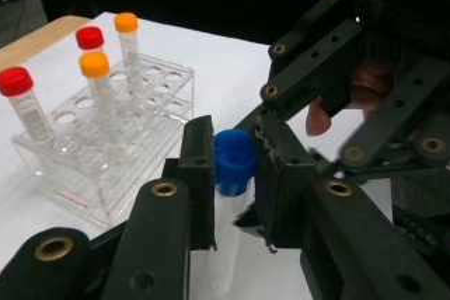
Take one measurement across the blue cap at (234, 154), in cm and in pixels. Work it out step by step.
Physical size ~ 2.0 cm
Endpoints: (233, 129), (237, 195)
Size in the image = sqrt((237 - 233)**2 + (195 - 129)**2) = 66 px
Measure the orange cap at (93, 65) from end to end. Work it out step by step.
Physical size ~ 2.0 cm
Endpoints: (80, 65), (108, 65)
Size in the image = 108 - 80 = 28 px
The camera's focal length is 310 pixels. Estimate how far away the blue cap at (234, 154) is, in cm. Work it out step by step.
Depth = focal length * physical size / size in the image = 310 * 2.0 / 66 = 9.4 cm
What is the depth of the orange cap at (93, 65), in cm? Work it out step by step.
Depth = focal length * physical size / size in the image = 310 * 2.0 / 28 = 22.1 cm
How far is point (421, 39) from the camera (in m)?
0.112
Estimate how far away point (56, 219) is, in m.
0.262
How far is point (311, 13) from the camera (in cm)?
14.4
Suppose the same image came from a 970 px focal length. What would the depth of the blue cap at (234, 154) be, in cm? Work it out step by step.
Depth = focal length * physical size / size in the image = 970 * 2.0 / 66 = 29.4 cm
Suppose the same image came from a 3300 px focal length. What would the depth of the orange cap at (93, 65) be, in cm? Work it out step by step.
Depth = focal length * physical size / size in the image = 3300 * 2.0 / 28 = 235.7 cm
